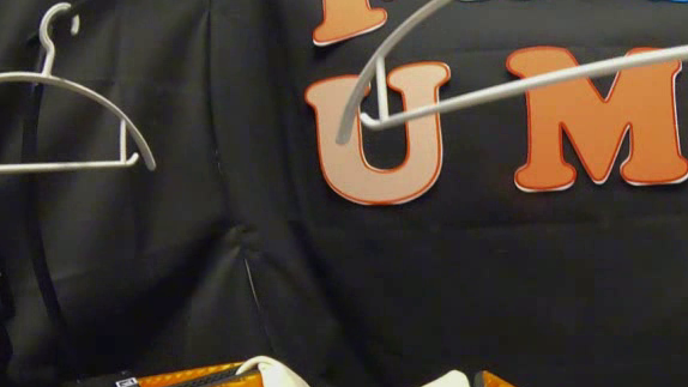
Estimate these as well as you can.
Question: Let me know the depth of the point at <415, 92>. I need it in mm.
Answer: 799 mm or so.

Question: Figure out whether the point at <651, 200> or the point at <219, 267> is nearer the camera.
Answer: It's the point at <651, 200>.

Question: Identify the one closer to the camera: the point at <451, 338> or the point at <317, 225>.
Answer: The point at <451, 338> is closer to the camera.

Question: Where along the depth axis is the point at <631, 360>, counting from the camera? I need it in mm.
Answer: 590 mm or so.

